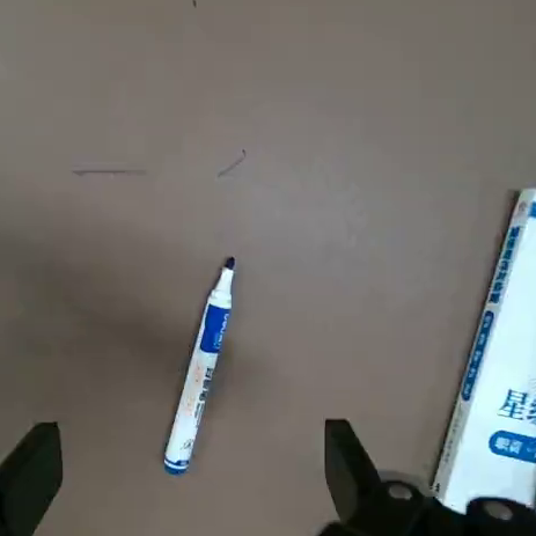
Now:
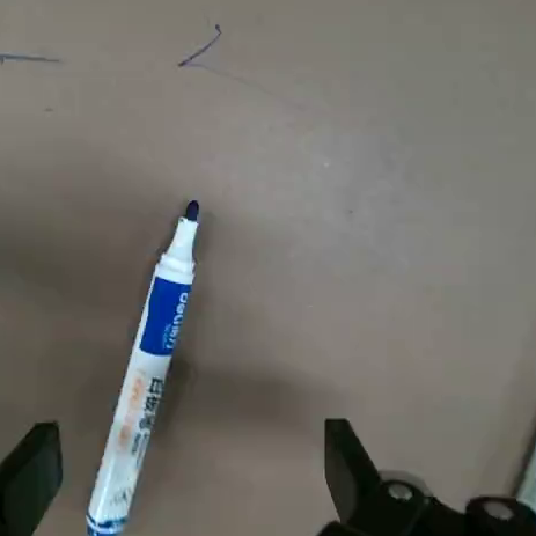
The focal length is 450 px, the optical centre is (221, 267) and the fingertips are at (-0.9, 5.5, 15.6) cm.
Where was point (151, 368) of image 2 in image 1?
[206, 361]
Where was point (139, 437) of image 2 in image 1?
[199, 405]
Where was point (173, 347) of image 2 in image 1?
[219, 348]
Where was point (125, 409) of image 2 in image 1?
[190, 386]
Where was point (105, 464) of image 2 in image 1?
[177, 423]
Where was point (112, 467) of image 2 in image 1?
[181, 425]
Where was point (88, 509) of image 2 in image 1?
[165, 454]
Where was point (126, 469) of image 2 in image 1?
[190, 426]
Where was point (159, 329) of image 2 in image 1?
[211, 336]
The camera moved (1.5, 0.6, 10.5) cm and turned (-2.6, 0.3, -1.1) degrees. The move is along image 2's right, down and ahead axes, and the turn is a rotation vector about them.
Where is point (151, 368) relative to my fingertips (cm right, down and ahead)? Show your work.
Match in image 1: (206, 361)
Lens distortion: small
With the camera's turn undone = (206, 361) rotated by (2.6, -0.3, 1.1) degrees = (202, 340)
Parallax in x = 202 - 151 = 51 px
Pixels from centre = 202 - 221 = -19 px
Depth = (focal length * move right - pixels from centre * move ahead) / parallax = (450 * 1.5 - (-19) * 10.5) / 51 = (675 - (-199.5)) / 51 = 874.5 / 51 = 17.1 cm
Right of the camera = (x - centre x) * depth / focal length = (151 - 221) * 17.1 / 450 = -2.7 cm
Down from the camera = (y - centre y) * depth / focal length = (368 - 267) * 17.1 / 450 = 3.8 cm
From the fingertips = (right, down, depth) - fingertips = (-2.7, 3.8, 17.1) - (-0.9, 5.5, 15.6) = (-1.8, -1.7, 1.5) cm
Is that point where the fingertips would close? no
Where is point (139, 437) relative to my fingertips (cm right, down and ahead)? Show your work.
Match in image 1: (199, 405)
Lens distortion: small
With the camera's turn undone = (199, 405) rotated by (2.6, -0.3, 1.1) degrees = (195, 383)
Parallax in x = 195 - 139 = 56 px
Pixels from centre = 195 - 221 = -26 px
Depth = (focal length * move right - pixels from centre * move ahead) / parallax = (450 * 1.5 - (-26) * 10.5) / 56 = (675 - (-273)) / 56 = 948 / 56 = 16.9 cm
Right of the camera = (x - centre x) * depth / focal length = (139 - 221) * 16.9 / 450 = -3.1 cm
Down from the camera = (y - centre y) * depth / focal length = (437 - 267) * 16.9 / 450 = 6.4 cm
From the fingertips = (right, down, depth) - fingertips = (-3.1, 6.4, 16.9) - (-0.9, 5.5, 15.6) = (-2.2, 0.9, 1.3) cm
Is that point where the fingertips would close? maybe
